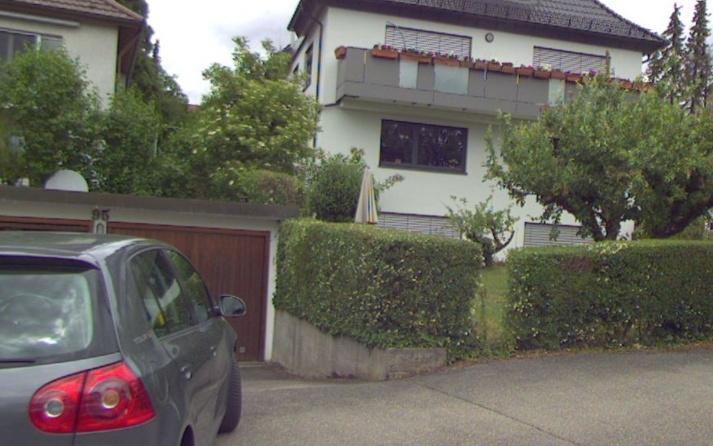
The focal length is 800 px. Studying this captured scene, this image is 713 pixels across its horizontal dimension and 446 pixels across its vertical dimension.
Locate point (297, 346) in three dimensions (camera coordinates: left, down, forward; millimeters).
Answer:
(809, 1682, 11515)

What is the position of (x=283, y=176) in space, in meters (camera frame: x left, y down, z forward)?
(1.34, -0.84, 15.44)

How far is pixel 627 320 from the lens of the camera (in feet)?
31.2

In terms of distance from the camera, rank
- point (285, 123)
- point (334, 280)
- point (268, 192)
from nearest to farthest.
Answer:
point (334, 280), point (268, 192), point (285, 123)

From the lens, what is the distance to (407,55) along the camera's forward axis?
23072 mm

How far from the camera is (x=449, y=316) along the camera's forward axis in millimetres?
8813

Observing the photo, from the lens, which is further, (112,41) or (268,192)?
(112,41)

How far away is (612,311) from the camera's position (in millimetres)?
9412

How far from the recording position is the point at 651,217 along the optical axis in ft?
42.0

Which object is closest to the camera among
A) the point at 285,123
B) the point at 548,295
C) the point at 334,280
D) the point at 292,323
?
the point at 548,295

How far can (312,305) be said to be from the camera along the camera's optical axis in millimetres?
10722

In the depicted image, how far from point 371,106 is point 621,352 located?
54.7ft

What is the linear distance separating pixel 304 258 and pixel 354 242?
1.91m

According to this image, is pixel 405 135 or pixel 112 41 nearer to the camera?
pixel 112 41

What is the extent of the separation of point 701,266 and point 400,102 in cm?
1521

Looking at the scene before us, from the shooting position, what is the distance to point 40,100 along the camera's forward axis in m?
17.7

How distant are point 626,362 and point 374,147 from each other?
16889 mm

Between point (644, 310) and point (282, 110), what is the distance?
33.5ft

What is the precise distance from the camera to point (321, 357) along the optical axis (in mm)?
10415

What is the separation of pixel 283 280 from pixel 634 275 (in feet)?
16.7

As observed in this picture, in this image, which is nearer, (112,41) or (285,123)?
(285,123)

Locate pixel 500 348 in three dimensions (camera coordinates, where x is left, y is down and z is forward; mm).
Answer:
(-1654, 1369, 8990)

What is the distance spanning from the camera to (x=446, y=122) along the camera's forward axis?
25.0m
